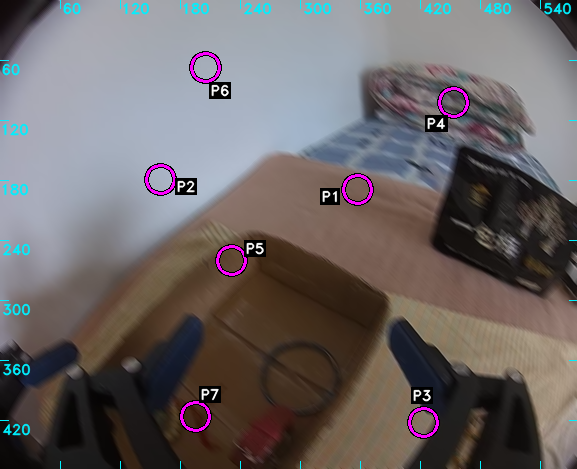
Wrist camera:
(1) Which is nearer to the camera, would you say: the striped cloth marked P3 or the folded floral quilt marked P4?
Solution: The striped cloth
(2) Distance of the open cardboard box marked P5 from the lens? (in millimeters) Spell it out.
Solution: Two hundred forty-five millimetres
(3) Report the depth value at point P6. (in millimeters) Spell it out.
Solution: Three hundred fourteen millimetres
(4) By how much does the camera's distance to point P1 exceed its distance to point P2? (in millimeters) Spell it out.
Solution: Seventy-four millimetres
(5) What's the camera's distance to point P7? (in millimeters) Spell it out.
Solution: One hundred fifty-one millimetres
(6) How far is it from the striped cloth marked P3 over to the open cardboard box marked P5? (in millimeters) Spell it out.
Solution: Two hundred fifty-five millimetres
